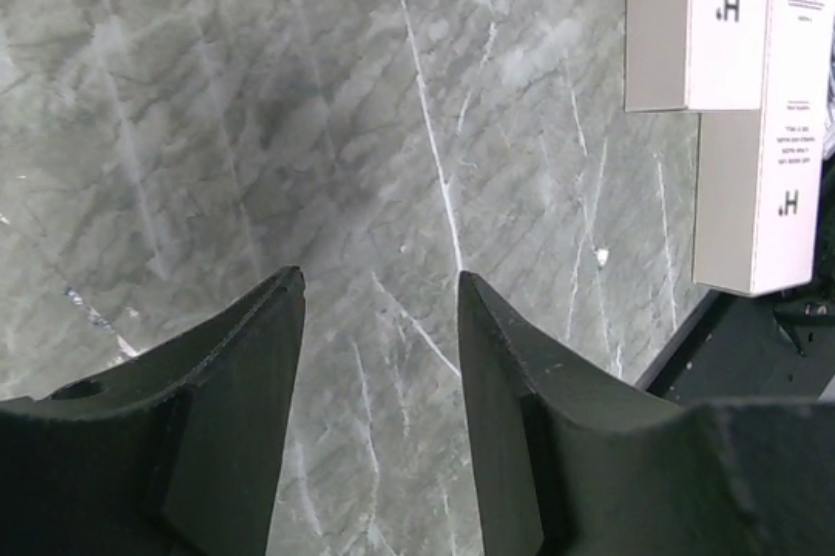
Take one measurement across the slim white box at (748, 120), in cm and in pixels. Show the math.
Real size ≈ 6.4 cm
Opposite edges: (703, 117), (824, 127)
Size in pixels = √((824 − 703)² + (127 − 117)²) = 121 px
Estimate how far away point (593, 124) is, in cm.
27.3
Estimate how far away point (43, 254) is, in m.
0.171
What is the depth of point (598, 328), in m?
0.289
